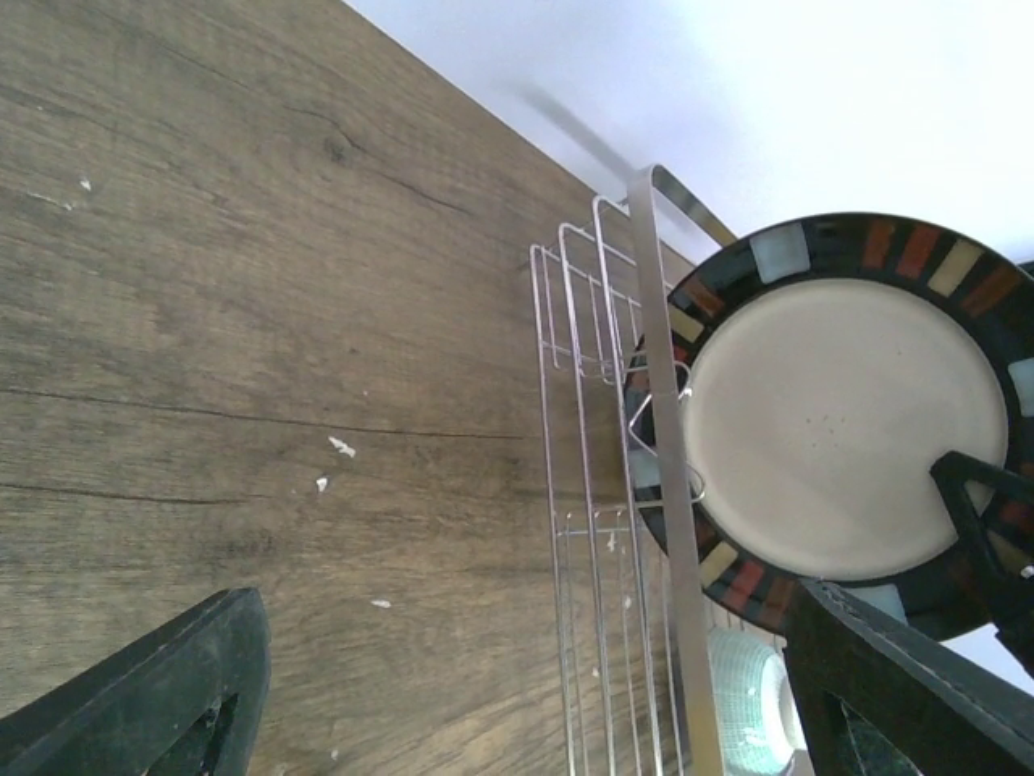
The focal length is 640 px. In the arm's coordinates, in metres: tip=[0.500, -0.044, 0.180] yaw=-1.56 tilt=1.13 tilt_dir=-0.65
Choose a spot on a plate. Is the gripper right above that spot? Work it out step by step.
Plate: pixel (857, 346)
Where the gripper would land: (92, 629)
Gap right in the picture ≈ 0.274 m
Gap up in the picture ≈ 0.140 m
Picture right, in the arm's axes = (cos(yaw), sin(yaw)) = (cos(-1.56), sin(-1.56)) = (0.011, -1.000)
Picture up, in the arm's axes = (-sin(yaw), cos(yaw)) = (1.000, 0.011)
Move = gap right * picture right + gap up * picture up = 0.274 * (0.011, -1.000) + 0.140 * (1.000, 0.011) = (0.143, -0.272) m
Target = tip + move = (0.500, -0.044) + (0.143, -0.272) = (0.643, -0.316) m
Length of the move = sqrt(0.143^2 + (-0.272)^2) = 0.307 m
Lined up (within 0.02 m)? 0.307 >= 0.02, so no
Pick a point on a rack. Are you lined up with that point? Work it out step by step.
Rack: pixel (637, 618)
Where the gripper would land: (92, 629)
Gap right in the picture ≈ 0.353 m
Gap up in the picture ≈ 0.007 m
Picture right, in the arm's axes = (cos(yaw), sin(yaw)) = (cos(-1.56), sin(-1.56)) = (0.011, -1.000)
Picture up, in the arm's axes = (-sin(yaw), cos(yaw)) = (1.000, 0.011)
Move = gap right * picture right + gap up * picture up = 0.353 * (0.011, -1.000) + 0.007 * (1.000, 0.011) = (0.011, -0.353) m
Target = tip + move = (0.500, -0.044) + (0.011, -0.353) = (0.511, -0.397) m
Length of the move = sqrt(0.011^2 + (-0.353)^2) = 0.353 m
Lined up (within 0.02 m)? 0.353 >= 0.02, so no
